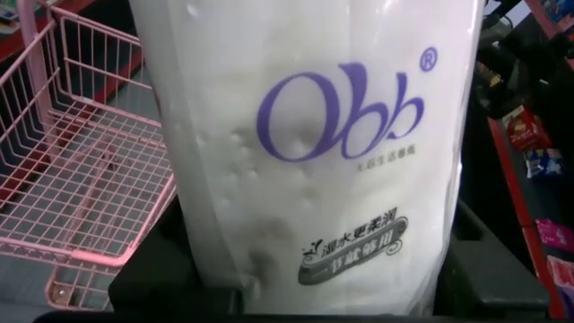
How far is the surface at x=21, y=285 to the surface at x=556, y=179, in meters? Close to 1.932 meters.
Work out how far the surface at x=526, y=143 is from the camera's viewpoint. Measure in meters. Around 1.201 meters.
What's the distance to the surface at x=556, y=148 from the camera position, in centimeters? Around 116.8 centimeters.
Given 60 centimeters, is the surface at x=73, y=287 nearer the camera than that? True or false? false
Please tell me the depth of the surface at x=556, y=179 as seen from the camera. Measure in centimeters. Looks like 112.5 centimeters.
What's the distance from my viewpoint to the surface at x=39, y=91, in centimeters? I'd say 65.0 centimeters.
